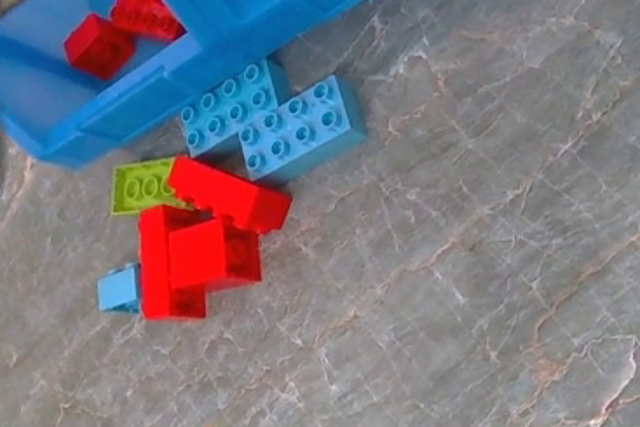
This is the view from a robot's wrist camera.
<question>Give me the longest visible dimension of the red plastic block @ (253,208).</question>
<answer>around 6.9 centimetres</answer>
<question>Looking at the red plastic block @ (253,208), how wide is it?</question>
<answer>around 2.3 centimetres</answer>
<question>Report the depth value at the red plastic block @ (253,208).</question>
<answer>around 35.0 centimetres</answer>
